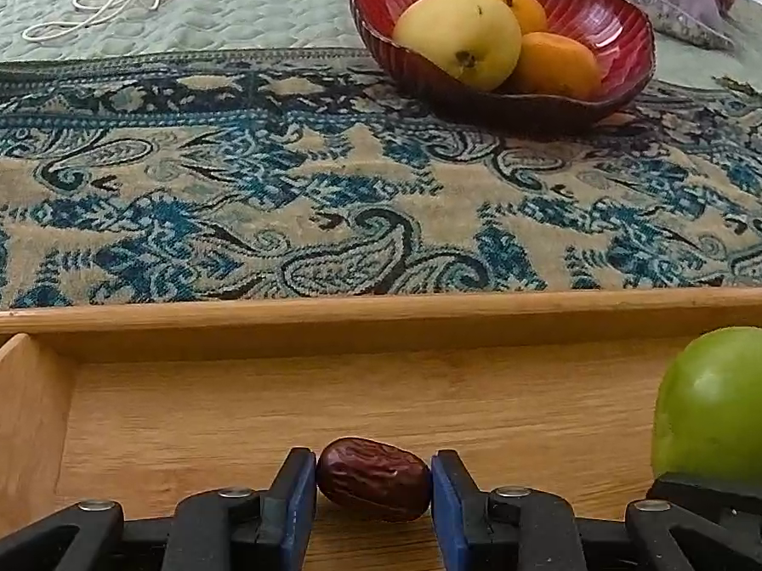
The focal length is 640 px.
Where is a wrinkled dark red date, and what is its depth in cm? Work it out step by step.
Location: (372, 492)
Endpoints: (364, 514), (384, 443)
Apparent span = sqrt((384 - 364)**2 + (514 - 443)**2) = 74 px
Actual span ~ 1.8 cm
Distance = focal length * actual span / apparent span = 640 * 1.8 / 74 = 15.6 cm
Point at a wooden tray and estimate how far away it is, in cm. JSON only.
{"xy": [398, 319], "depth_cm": 20.3}
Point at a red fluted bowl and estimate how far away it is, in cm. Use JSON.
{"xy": [615, 21], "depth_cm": 40.9}
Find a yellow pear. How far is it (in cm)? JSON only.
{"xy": [457, 34], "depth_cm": 34.0}
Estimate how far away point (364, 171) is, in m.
0.301
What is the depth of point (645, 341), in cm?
22.6
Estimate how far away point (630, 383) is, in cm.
21.2
